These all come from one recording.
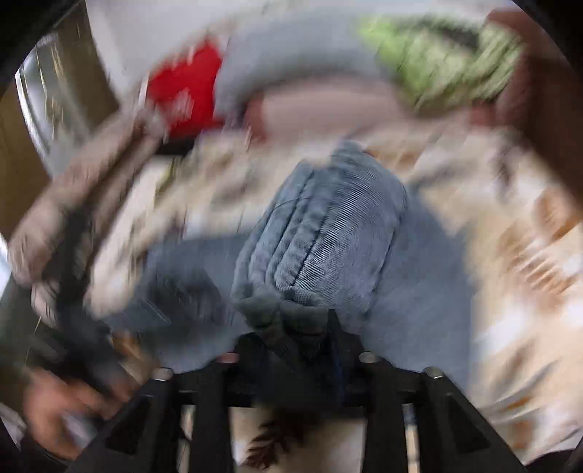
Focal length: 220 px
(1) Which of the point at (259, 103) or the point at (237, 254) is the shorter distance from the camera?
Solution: The point at (237, 254)
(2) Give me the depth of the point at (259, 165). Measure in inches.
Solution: ~19.6 inches
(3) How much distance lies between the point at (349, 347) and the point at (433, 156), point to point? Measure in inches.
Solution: ~16.8 inches
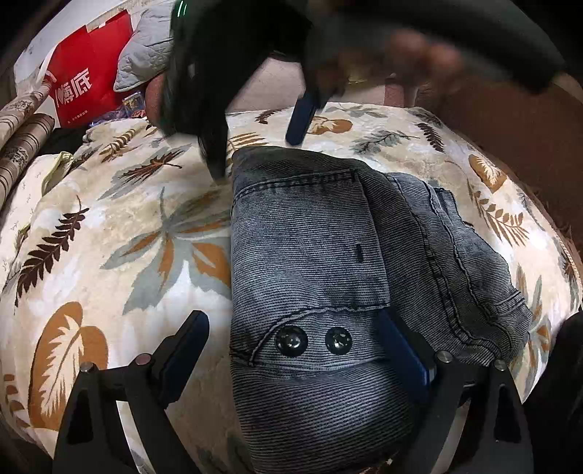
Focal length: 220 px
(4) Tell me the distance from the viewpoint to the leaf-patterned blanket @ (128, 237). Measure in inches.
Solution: ~7.2 inches
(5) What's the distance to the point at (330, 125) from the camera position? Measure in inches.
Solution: ~14.7 inches
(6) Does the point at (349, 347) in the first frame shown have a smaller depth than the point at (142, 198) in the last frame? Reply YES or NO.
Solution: YES
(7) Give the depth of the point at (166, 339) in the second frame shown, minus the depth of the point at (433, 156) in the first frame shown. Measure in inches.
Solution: -10.4 inches
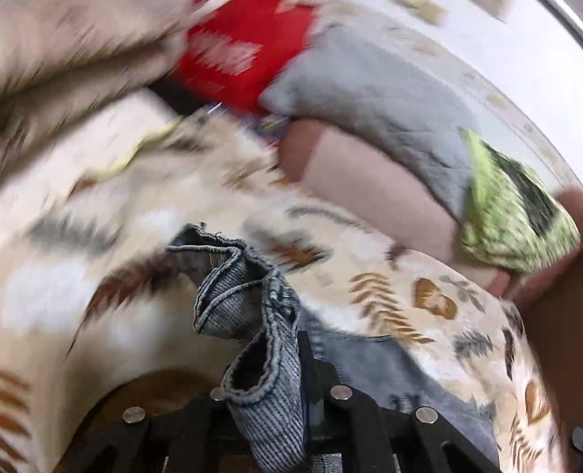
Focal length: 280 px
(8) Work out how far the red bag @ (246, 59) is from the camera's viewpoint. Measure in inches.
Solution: ~21.1 inches
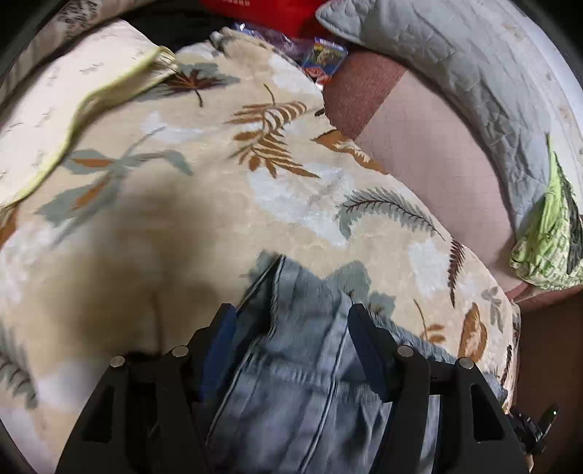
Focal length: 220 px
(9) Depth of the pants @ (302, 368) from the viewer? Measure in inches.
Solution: ~5.4 inches
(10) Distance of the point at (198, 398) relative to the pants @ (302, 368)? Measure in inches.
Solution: ~3.7 inches
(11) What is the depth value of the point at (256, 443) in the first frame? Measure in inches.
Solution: ~5.4 inches
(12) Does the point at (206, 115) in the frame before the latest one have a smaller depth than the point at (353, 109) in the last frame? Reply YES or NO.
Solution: NO
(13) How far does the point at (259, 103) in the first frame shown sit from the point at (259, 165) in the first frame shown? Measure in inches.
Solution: ~11.4 inches
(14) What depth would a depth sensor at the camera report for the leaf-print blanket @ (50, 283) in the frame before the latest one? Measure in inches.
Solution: ~7.2 inches
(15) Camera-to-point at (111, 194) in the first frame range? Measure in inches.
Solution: ~17.4 inches
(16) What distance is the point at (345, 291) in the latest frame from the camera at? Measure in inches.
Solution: ~7.5 inches
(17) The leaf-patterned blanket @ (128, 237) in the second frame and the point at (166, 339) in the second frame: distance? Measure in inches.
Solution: ~6.3 inches
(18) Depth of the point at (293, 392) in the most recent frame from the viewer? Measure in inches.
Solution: ~4.8 inches
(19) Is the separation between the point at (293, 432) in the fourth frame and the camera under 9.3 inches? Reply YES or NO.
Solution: YES
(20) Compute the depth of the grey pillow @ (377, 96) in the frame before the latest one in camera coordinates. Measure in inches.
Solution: ~22.9 inches
